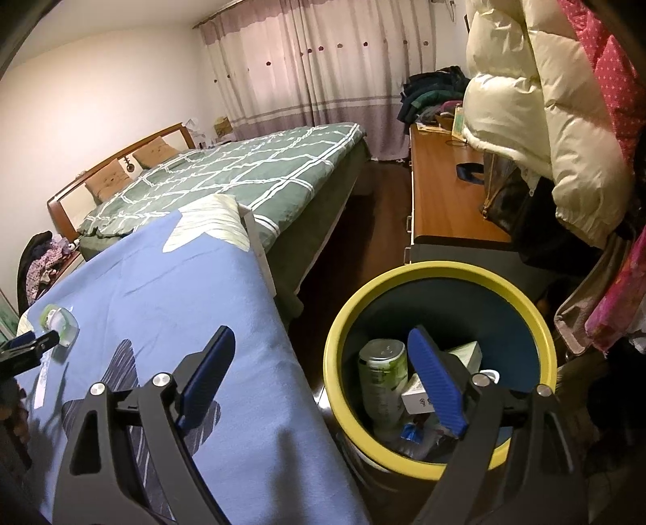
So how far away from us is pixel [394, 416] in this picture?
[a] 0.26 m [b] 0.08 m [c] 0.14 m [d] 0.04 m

[a] 0.26 m

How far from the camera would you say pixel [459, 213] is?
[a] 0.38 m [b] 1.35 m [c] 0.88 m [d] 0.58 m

[d] 0.58 m

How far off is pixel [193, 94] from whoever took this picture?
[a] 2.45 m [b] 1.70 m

[a] 2.45 m

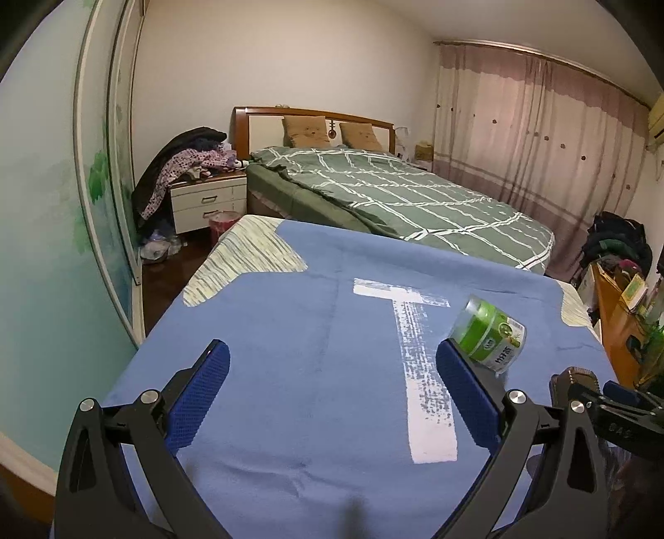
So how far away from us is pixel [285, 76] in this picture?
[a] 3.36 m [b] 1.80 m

[b] 1.80 m

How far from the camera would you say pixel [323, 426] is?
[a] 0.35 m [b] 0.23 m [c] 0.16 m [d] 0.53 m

[c] 0.16 m

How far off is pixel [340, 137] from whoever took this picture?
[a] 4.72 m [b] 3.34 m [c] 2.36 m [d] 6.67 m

[c] 2.36 m

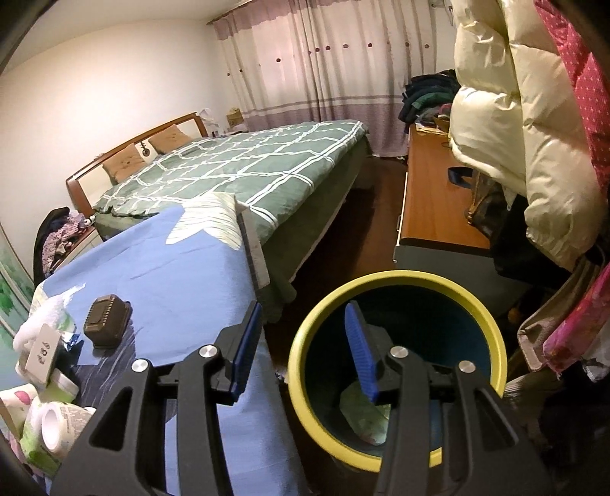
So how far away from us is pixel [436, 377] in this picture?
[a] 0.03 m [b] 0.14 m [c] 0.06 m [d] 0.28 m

[c] 0.06 m

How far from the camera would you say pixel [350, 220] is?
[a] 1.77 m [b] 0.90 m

[a] 1.77 m

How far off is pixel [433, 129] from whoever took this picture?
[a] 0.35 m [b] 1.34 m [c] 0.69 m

[b] 1.34 m

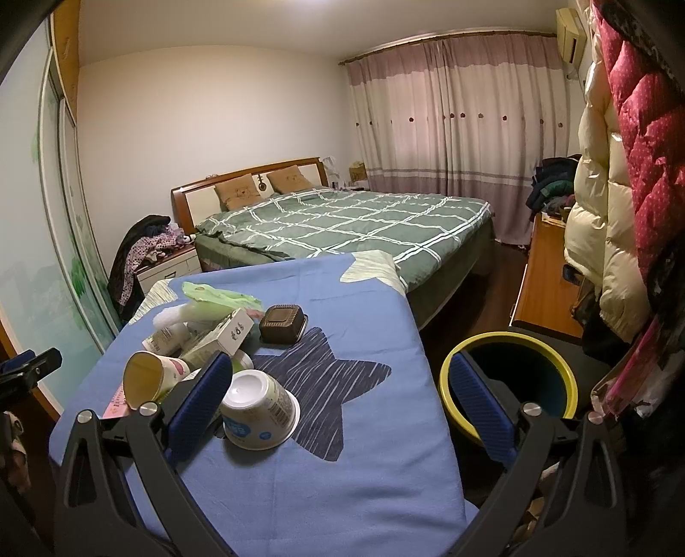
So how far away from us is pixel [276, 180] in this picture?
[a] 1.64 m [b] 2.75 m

[b] 2.75 m

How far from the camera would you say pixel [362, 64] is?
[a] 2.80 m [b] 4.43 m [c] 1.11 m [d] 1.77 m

[a] 2.80 m

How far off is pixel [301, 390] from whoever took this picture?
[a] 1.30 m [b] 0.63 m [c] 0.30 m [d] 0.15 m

[c] 0.30 m

